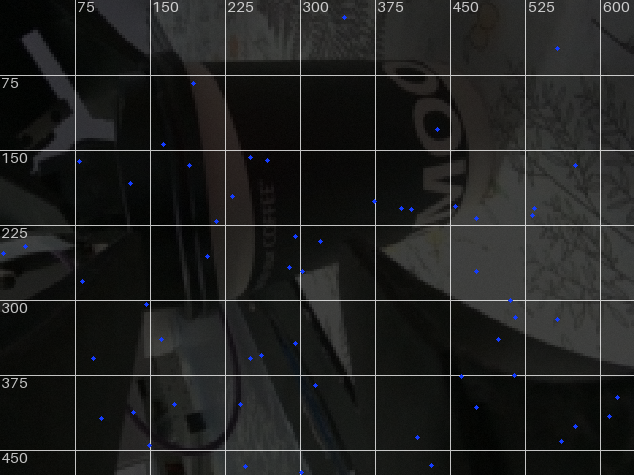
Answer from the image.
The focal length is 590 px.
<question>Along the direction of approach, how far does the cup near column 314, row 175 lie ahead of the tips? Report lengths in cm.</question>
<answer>Still 2.4 cm.</answer>
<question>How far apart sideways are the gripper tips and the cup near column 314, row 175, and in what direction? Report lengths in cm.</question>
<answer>I'd say 2.1 cm to the right.</answer>
